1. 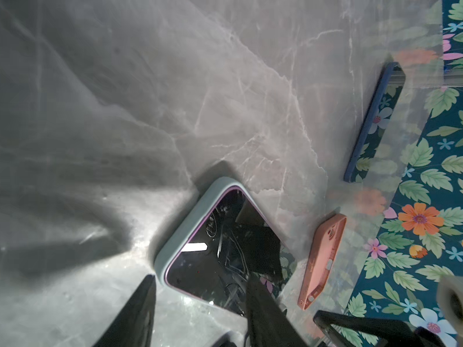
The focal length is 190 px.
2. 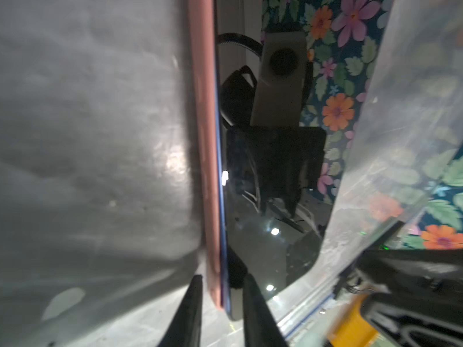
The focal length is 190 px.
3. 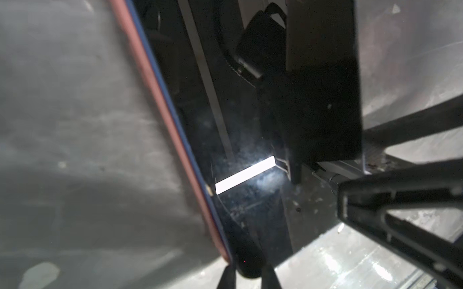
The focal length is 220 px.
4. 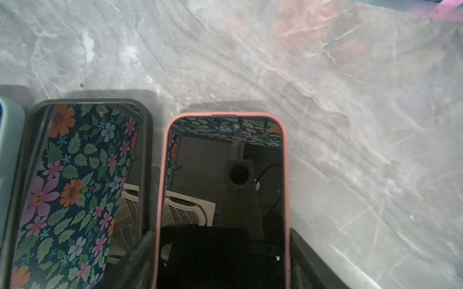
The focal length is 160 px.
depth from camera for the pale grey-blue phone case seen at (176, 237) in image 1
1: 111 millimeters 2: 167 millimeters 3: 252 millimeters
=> 1
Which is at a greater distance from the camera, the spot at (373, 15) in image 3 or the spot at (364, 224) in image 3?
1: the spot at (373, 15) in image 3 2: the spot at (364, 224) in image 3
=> 1
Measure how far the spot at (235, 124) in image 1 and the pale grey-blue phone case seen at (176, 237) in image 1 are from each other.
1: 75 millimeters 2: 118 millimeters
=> 1
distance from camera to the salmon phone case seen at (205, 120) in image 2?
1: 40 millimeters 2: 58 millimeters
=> 2
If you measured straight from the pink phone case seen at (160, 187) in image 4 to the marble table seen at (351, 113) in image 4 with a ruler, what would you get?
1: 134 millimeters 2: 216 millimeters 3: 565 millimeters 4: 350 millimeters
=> 1
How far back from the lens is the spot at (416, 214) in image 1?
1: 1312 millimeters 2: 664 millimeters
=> 2
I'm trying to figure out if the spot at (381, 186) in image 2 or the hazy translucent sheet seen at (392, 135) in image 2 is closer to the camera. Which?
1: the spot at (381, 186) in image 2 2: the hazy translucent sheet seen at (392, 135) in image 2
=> 2
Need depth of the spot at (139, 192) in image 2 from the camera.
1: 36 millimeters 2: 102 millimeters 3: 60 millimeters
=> 3
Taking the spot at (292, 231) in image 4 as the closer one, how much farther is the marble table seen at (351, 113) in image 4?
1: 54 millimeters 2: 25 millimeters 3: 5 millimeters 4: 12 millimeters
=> 2
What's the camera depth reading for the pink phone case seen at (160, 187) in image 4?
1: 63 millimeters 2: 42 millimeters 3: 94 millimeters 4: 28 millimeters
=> 3
